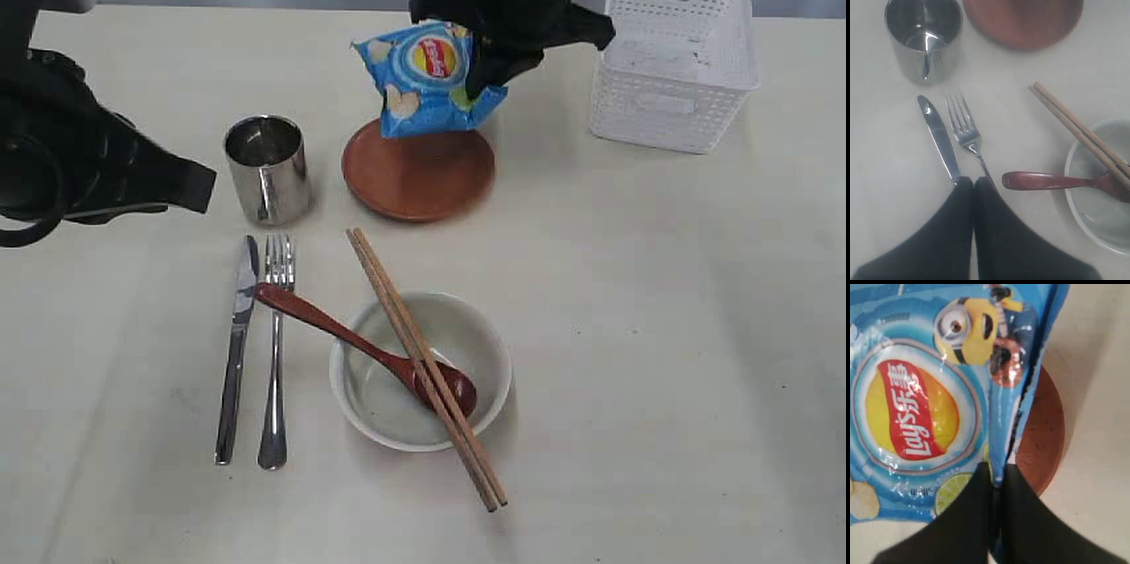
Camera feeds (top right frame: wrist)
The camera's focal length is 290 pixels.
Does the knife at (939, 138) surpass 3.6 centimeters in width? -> no
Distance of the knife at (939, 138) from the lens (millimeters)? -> 316 millimeters
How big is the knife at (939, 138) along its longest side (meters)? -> 0.101 meters
